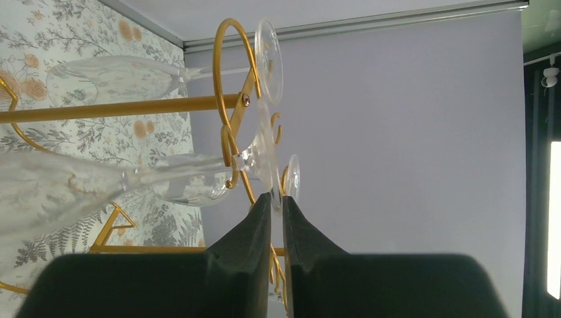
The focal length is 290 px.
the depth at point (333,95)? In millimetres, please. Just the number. 842
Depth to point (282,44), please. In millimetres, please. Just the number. 849
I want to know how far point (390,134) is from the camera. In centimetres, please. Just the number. 82.6
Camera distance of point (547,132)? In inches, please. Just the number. 83.0
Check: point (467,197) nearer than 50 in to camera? yes
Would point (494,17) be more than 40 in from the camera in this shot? no
